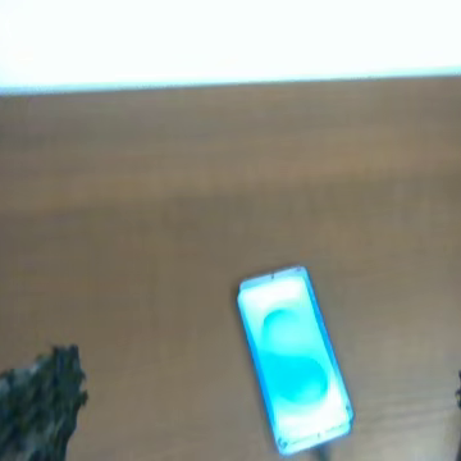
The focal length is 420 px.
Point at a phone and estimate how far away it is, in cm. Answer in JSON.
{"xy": [309, 409], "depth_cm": 38.4}
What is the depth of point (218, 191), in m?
0.448
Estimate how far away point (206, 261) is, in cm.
42.1
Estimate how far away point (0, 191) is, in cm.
41.0
